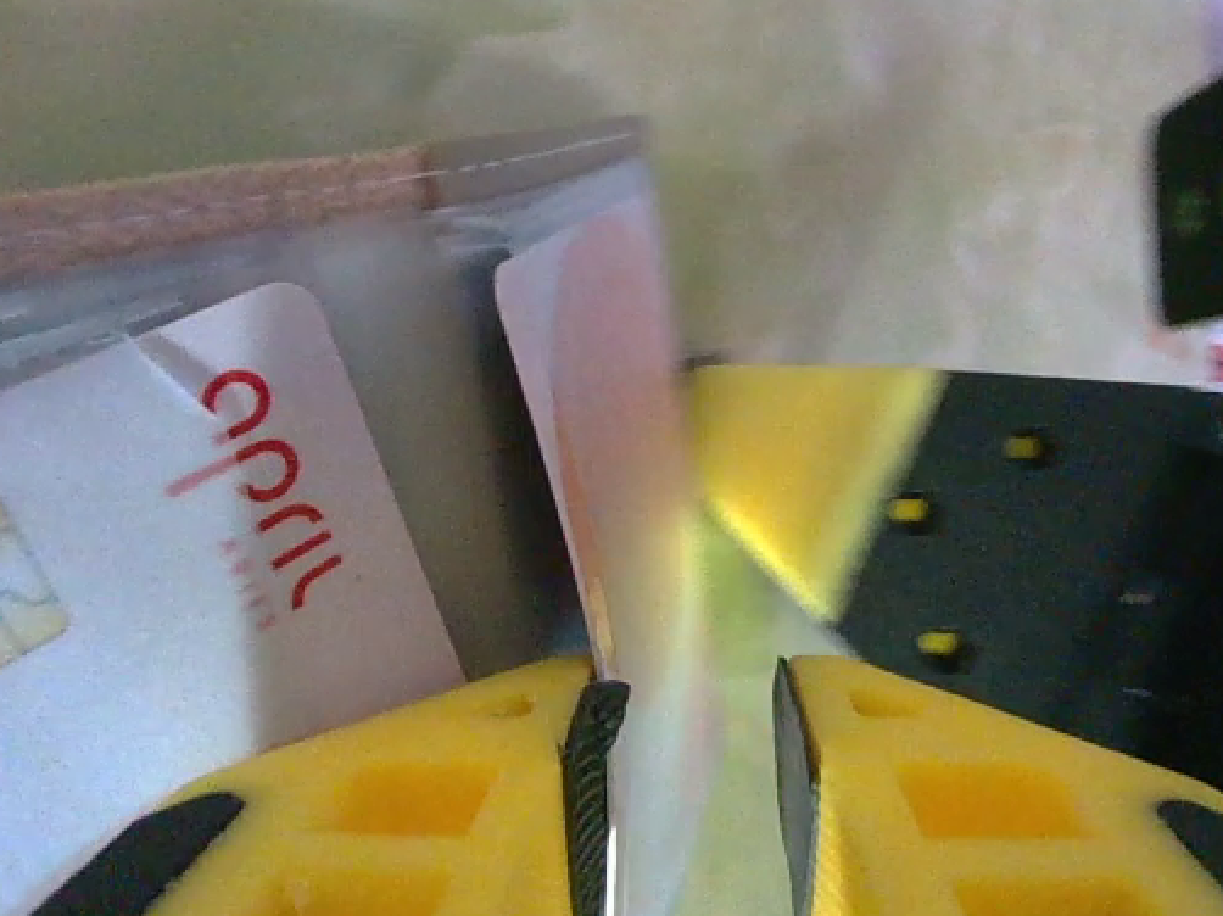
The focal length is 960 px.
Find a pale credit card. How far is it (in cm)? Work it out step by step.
Pixel: (166, 585)
Endpoints: (21, 386), (180, 784)
Size in pixels = √((180 − 21)² + (784 − 386)²) = 429 px
Actual size ≈ 2.9 cm
Depth = focal length × actual size ÷ size in pixels = 960 × 2.9 ÷ 429 = 6.5 cm
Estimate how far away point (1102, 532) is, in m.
0.12
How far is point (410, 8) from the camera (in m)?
0.12
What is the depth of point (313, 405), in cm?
6.9
